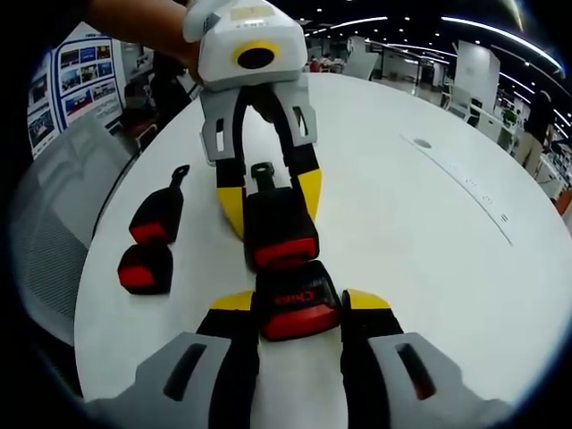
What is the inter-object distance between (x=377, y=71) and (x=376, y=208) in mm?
6639

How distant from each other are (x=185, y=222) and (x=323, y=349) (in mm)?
176

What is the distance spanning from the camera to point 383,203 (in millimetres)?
184

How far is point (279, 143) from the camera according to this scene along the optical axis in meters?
0.294

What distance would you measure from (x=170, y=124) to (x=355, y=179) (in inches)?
25.41

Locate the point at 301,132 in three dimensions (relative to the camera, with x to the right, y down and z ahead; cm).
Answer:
(0.8, -6.5, 14.9)

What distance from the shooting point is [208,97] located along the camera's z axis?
12.0cm

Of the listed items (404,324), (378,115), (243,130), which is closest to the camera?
(404,324)

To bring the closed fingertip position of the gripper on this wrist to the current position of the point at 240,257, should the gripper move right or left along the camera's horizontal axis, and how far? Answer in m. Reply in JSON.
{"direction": "left", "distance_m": 0.046}

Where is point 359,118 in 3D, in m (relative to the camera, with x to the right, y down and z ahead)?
(0.158, -0.214, 0.384)

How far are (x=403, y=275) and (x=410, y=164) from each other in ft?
0.613

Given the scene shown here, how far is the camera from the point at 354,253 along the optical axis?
146 millimetres

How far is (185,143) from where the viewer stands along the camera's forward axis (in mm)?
348

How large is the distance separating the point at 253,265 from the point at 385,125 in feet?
1.301

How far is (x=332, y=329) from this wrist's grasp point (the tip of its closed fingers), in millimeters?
35

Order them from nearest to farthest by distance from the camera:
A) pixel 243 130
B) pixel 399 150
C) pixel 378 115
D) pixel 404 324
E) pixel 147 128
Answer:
1. pixel 404 324
2. pixel 399 150
3. pixel 243 130
4. pixel 378 115
5. pixel 147 128

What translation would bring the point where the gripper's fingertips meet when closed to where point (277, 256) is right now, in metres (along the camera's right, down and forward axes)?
(-0.014, -0.030, 0.000)

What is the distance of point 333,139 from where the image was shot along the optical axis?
0.968 feet

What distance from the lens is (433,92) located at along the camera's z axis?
3.408m

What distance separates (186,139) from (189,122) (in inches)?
6.53

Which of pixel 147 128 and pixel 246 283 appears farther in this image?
pixel 147 128

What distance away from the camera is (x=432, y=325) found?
0.299 feet

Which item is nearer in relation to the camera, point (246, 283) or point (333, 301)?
point (333, 301)

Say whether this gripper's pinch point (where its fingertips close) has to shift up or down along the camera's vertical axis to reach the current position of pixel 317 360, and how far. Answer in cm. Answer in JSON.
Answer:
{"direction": "down", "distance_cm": 3.2}

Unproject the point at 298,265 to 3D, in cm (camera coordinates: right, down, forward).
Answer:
(0.4, 3.7, 12.2)

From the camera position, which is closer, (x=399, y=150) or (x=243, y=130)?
(x=399, y=150)

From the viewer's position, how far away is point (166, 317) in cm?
10.8
